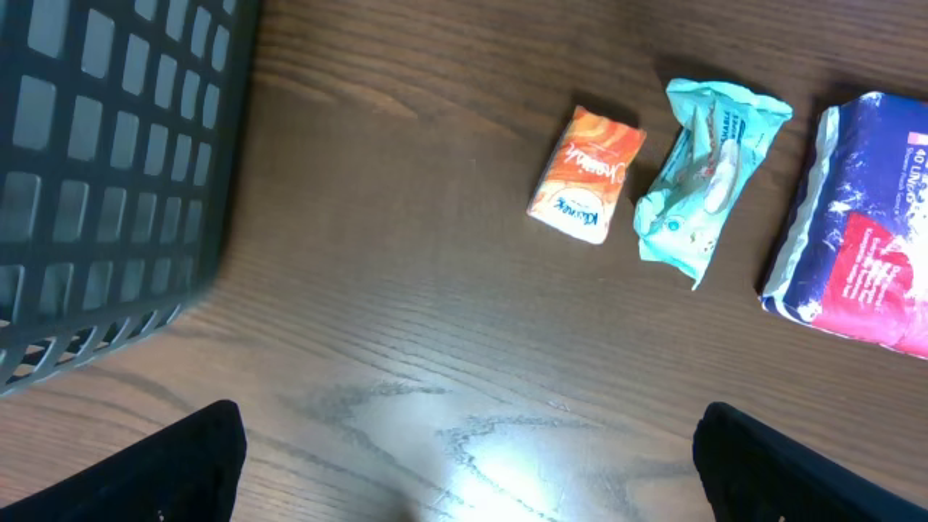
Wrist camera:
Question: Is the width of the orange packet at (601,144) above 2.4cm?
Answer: yes

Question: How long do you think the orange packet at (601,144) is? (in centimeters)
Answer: ~7.2cm

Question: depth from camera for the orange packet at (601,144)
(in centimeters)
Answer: ~28.3cm

